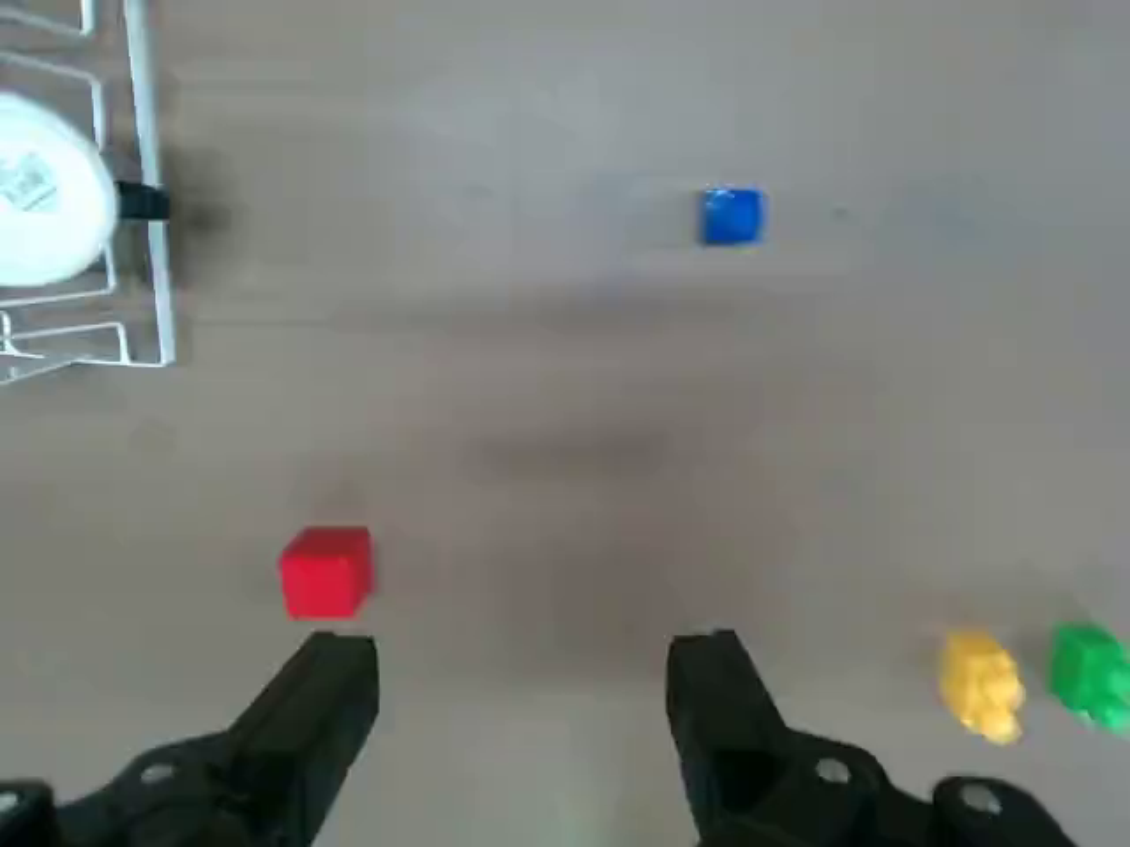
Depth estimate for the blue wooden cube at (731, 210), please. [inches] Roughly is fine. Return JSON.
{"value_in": 16}
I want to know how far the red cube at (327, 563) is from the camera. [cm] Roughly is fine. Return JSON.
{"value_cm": 47}
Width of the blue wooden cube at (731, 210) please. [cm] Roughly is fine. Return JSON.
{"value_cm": 4}
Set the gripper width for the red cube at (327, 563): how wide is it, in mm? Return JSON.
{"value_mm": 63}
